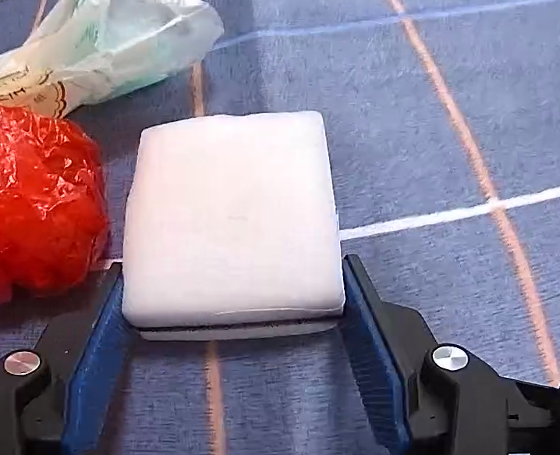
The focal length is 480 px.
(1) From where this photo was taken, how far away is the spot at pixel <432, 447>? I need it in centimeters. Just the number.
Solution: 7.1
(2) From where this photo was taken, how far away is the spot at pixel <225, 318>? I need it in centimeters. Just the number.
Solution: 10.7
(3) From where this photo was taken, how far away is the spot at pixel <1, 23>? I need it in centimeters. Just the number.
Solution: 22.0
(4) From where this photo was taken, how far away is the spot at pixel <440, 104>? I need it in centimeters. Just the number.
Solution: 15.9
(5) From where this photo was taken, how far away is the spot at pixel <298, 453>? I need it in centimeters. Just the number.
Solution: 11.3
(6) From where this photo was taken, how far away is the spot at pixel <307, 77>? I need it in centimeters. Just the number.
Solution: 17.3
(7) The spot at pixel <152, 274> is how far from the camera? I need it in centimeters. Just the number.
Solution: 10.9
